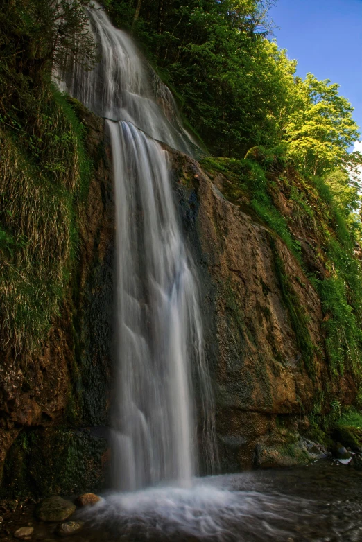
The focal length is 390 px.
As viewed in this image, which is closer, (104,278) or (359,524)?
(359,524)

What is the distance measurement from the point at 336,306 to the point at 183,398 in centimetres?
515

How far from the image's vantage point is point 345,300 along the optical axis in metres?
9.84

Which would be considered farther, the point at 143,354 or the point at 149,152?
the point at 149,152

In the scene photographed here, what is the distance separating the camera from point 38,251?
14.6 feet

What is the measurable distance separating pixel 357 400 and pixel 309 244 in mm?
3805

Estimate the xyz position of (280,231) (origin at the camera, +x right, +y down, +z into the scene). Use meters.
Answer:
(2.31, -0.91, 8.98)

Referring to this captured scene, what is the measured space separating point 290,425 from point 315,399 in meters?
0.97

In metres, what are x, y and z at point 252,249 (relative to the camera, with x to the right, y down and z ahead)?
(1.37, -0.42, 7.40)

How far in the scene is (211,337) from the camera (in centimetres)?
596

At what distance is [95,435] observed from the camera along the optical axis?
14.8ft

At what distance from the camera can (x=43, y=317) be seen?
429cm

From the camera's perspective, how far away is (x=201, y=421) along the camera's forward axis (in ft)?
17.6

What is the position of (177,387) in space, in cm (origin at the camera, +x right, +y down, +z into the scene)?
(-5, 160, 532)

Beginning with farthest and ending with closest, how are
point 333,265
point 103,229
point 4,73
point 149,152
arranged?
point 333,265 > point 149,152 > point 103,229 > point 4,73

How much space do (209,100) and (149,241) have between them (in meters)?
9.23

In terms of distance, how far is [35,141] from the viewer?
4.91 m

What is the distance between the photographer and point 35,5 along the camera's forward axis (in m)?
5.04

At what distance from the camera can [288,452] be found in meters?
6.02

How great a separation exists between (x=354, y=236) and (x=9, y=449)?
43.6ft

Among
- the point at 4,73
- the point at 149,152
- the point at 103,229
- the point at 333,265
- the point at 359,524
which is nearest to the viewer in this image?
the point at 359,524

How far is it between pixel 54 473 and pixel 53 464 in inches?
3.7

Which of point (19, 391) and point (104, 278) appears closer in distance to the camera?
point (19, 391)
